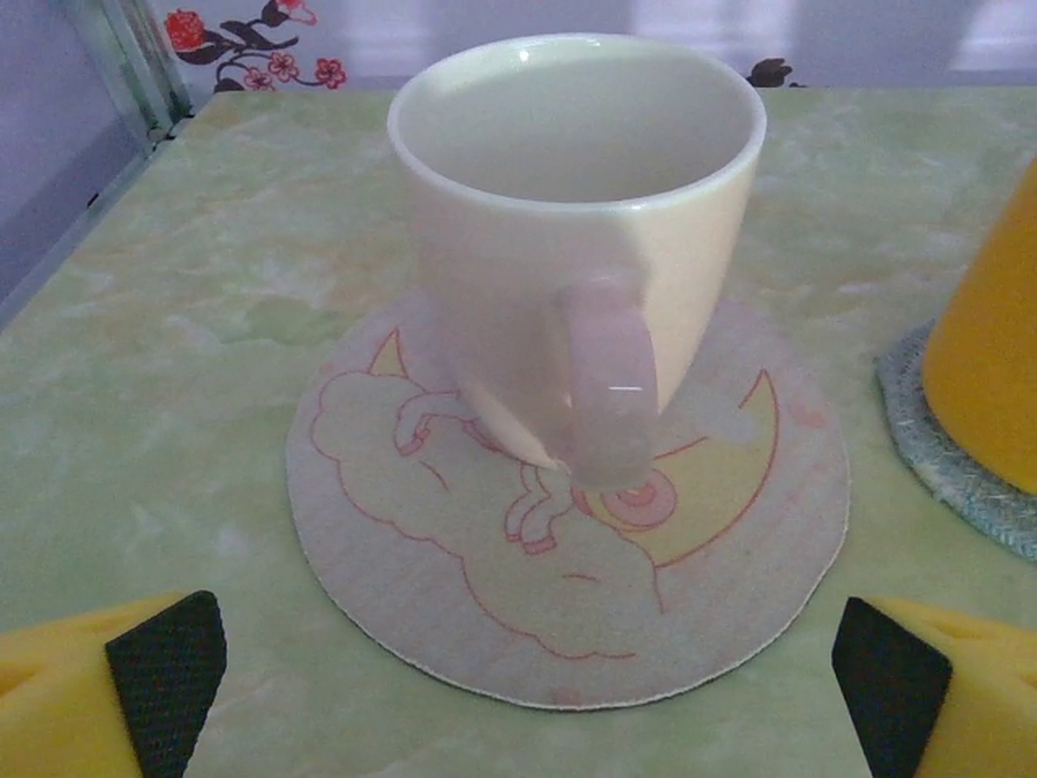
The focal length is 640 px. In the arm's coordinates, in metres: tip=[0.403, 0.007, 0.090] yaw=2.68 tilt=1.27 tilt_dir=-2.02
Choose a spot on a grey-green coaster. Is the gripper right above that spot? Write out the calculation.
Grey-green coaster: at (956, 472)
Going straight down, the gripper lands at: (536, 734)
Error right in the picture ≈ 0.125 m
Error up in the picture ≈ 0.070 m
Picture right, in the arm's axes = (cos(yaw), sin(yaw)) = (cos(2.68), sin(2.68)) = (-0.895, 0.445)
Picture up, in the arm's axes = (-sin(yaw), cos(yaw)) = (-0.445, -0.895)
Move = error right × picture right + error up × picture up = 0.125 × (-0.895, 0.445) + 0.070 × (-0.445, -0.895) = (-0.143, -0.007) m
Target = tip + move = (0.403, 0.007) + (-0.143, -0.007) = (0.260, 0.000) m
Distance to move = √((-0.143)² + (-0.007)²) = 0.143 m
Lined up (within 0.02 m)? 0.143 ≥ 0.02, so no
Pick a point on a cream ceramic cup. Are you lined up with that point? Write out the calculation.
Cream ceramic cup: at (577, 211)
Going straight down, the gripper lands at: (536, 734)
Error right in the picture ≈ 0.009 m
Error up in the picture ≈ 0.055 m
Picture right, in the arm's axes = (cos(yaw), sin(yaw)) = (cos(2.68), sin(2.68)) = (-0.895, 0.445)
Picture up, in the arm's axes = (-sin(yaw), cos(yaw)) = (-0.445, -0.895)
Move = error right × picture right + error up × picture up = 0.009 × (-0.895, 0.445) + 0.055 × (-0.445, -0.895) = (-0.033, -0.045) m
Target = tip + move = (0.403, 0.007) + (-0.033, -0.045) = (0.370, -0.038) m
Distance to move = √((-0.033)² + (-0.045)²) = 0.056 m
Lined up (within 0.02 m)? 0.056 ≥ 0.02, so no
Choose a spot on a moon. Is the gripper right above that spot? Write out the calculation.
Moon: at (726, 483)
Going straight down, the gripper lands at: (536, 734)
Error right in the picture ≈ 0.057 m
Error up in the picture ≈ 0.069 m
Picture right, in the arm's axes = (cos(yaw), sin(yaw)) = (cos(2.68), sin(2.68)) = (-0.895, 0.445)
Picture up, in the arm's axes = (-sin(yaw), cos(yaw)) = (-0.445, -0.895)
Move = error right × picture right + error up × picture up = 0.057 × (-0.895, 0.445) + 0.069 × (-0.445, -0.895) = (-0.082, -0.036) m
Target = tip + move = (0.403, 0.007) + (-0.082, -0.036) = (0.321, -0.029) m
Distance to move = √((-0.082)² + (-0.036)²) = 0.090 m
Lined up (within 0.02 m)? 0.090 ≥ 0.02, so no
